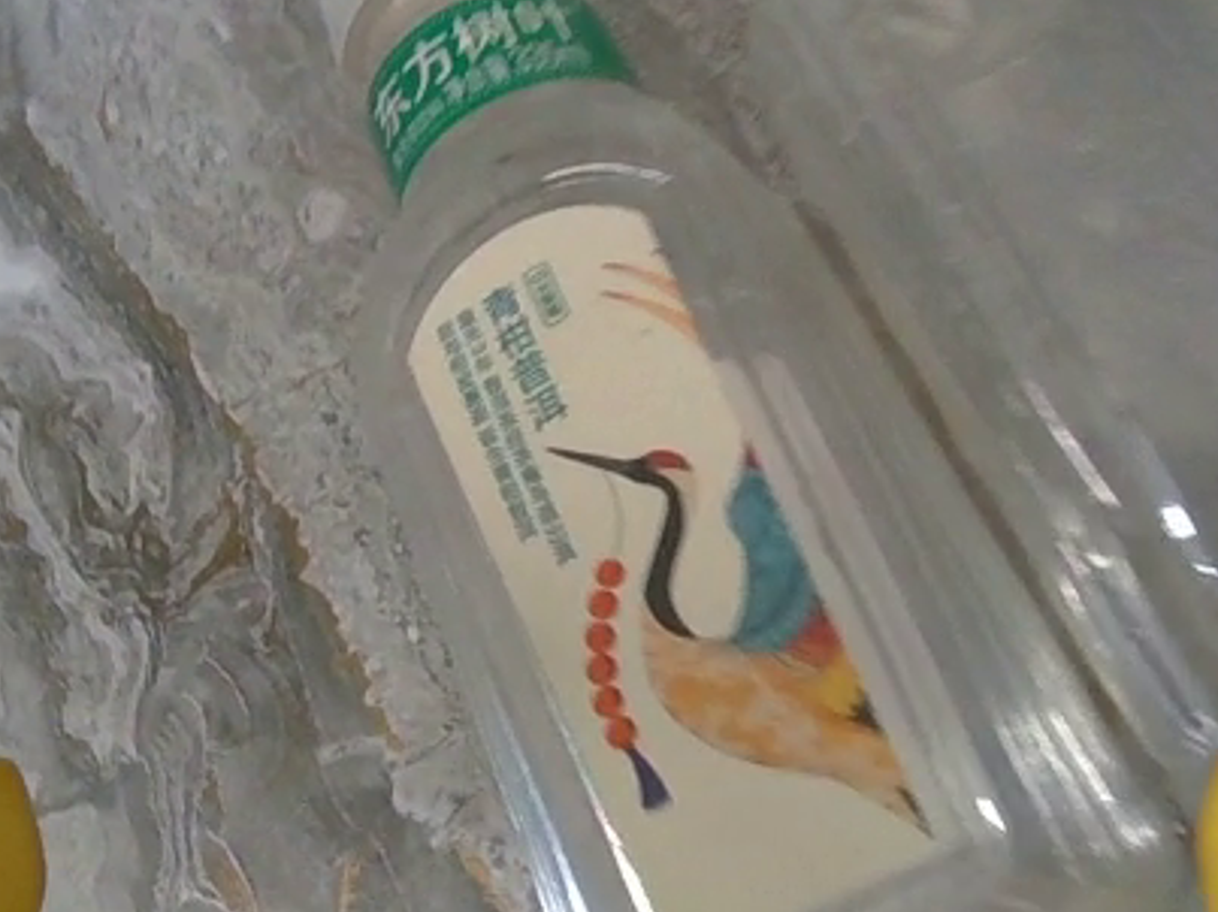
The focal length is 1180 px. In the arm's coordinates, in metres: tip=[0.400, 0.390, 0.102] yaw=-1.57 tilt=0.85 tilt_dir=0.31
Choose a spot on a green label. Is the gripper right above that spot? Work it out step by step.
Green label: at (500, 43)
Spot straight below the gripper: (679, 808)
Gap right in the picture: about -0.024 m
Gap up in the picture: about 0.096 m
Picture right, in the arm's axes = (cos(yaw), sin(yaw)) = (cos(-1.57), sin(-1.57)) = (0.001, -1.000)
Picture up, in the arm's axes = (-sin(yaw), cos(yaw)) = (1.000, 0.001)
Move = gap right * picture right + gap up * picture up = -0.024 * (0.001, -1.000) + 0.096 * (1.000, 0.001) = (0.096, 0.024) m
Target = tip + move = (0.400, 0.390) + (0.096, 0.024) = (0.496, 0.414) m
Length of the move = sqrt(0.096^2 + 0.024^2) = 0.099 m
Lined up (within 0.02 m)? 0.099 >= 0.02, so no
